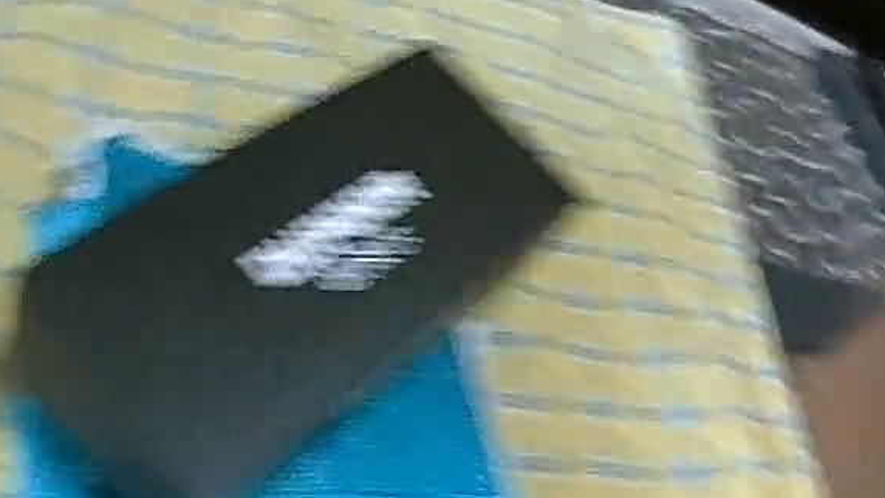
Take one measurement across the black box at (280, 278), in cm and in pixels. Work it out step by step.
Actual size ≈ 8.4 cm
Edges: (195, 172), (371, 391)
Apparent size = sqrt((371 - 195)^2 + (391 - 172)^2) = 281 px
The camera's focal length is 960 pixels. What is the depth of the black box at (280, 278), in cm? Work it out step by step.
Depth = focal length * actual size / apparent size = 960 * 8.4 / 281 = 28.7 cm
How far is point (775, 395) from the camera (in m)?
0.489
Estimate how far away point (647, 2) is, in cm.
63.3
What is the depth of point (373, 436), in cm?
33.8
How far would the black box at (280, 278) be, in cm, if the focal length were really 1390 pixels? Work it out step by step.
Depth = focal length * actual size / apparent size = 1390 * 8.4 / 281 = 41.6 cm
